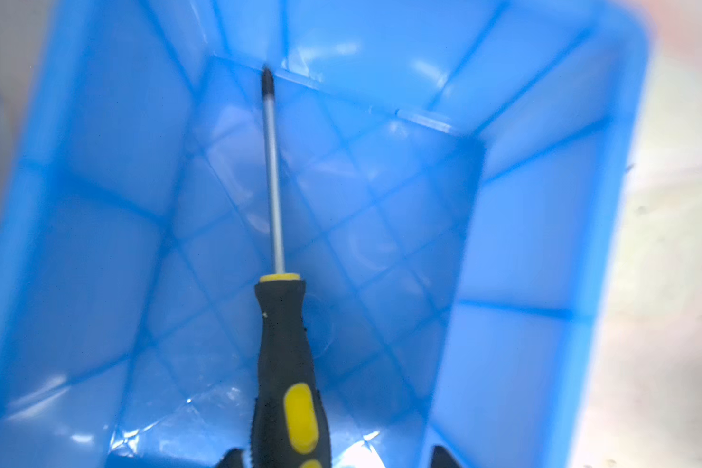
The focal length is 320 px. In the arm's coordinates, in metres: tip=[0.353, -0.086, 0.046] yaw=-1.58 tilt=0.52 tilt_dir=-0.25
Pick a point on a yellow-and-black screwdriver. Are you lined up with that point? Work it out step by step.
Yellow-and-black screwdriver: pixel (290, 429)
Where the gripper would land: (338, 442)
Offset right in the picture ≈ -0.014 m
Offset up in the picture ≈ 0.007 m
Picture right, in the arm's axes = (cos(yaw), sin(yaw)) = (cos(-1.58), sin(-1.58)) = (-0.009, -1.000)
Picture up, in the arm's axes = (-sin(yaw), cos(yaw)) = (1.000, -0.009)
Move = offset right × picture right + offset up × picture up = -0.014 × (-0.009, -1.000) + 0.007 × (1.000, -0.009) = (0.007, 0.014) m
New position = tip + move = (0.353, -0.086) + (0.007, 0.014) = (0.360, -0.072) m
Distance to move = √(0.007² + 0.014²) = 0.016 m
Lined up (within 0.02 m)? 0.016 < 0.02, so yes
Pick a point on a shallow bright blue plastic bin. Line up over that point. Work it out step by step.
Shallow bright blue plastic bin: pixel (461, 81)
Where the gripper would land: (338, 442)
Offset right in the picture ≈ 0.041 m
Offset up in the picture ≈ 0.107 m
Picture right, in the arm's axes = (cos(yaw), sin(yaw)) = (cos(-1.58), sin(-1.58)) = (-0.009, -1.000)
Picture up, in the arm's axes = (-sin(yaw), cos(yaw)) = (1.000, -0.009)
Move = offset right × picture right + offset up × picture up = 0.041 × (-0.009, -1.000) + 0.107 × (1.000, -0.009) = (0.107, -0.042) m
New position = tip + move = (0.353, -0.086) + (0.107, -0.042) = (0.460, -0.128) m
Distance to move = √(0.107² + (-0.042)²) = 0.115 m
Lined up already (within 0.02 m)? 0.115 ≥ 0.02, so no
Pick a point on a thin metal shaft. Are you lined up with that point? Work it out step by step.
Thin metal shaft: pixel (267, 87)
Where the gripper would land: (338, 442)
Offset right in the picture ≈ -0.023 m
Offset up in the picture ≈ 0.113 m
Picture right, in the arm's axes = (cos(yaw), sin(yaw)) = (cos(-1.58), sin(-1.58)) = (-0.009, -1.000)
Picture up, in the arm's axes = (-sin(yaw), cos(yaw)) = (1.000, -0.009)
Move = offset right × picture right + offset up × picture up = -0.023 × (-0.009, -1.000) + 0.113 × (1.000, -0.009) = (0.113, 0.022) m
New position = tip + move = (0.353, -0.086) + (0.113, 0.022) = (0.466, -0.064) m
Distance to move = √(0.113² + 0.022²) = 0.115 m
Lined up (within 0.02 m)? 0.115 ≥ 0.02, so no
